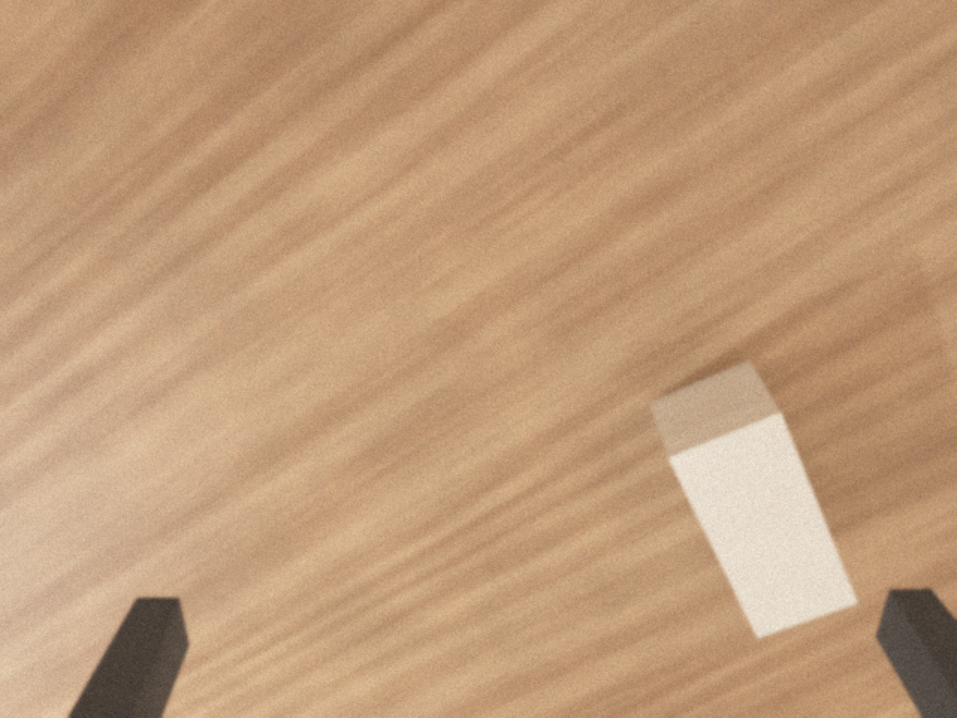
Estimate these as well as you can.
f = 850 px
Operator here: in the gripper camera, should I jog up or down to aim at the surface at (597, 72)?
up

Give the horizontal offset in the image from the fingertips to the block.
right 7.4 cm

What lateral correction lines the TCP up with the surface at (613, 367)?
right 3.5 cm

L/R offset to the surface at (597, 72) from the tips?
right 2.4 cm

The surface at (835, 9): left or right of the hand?
right

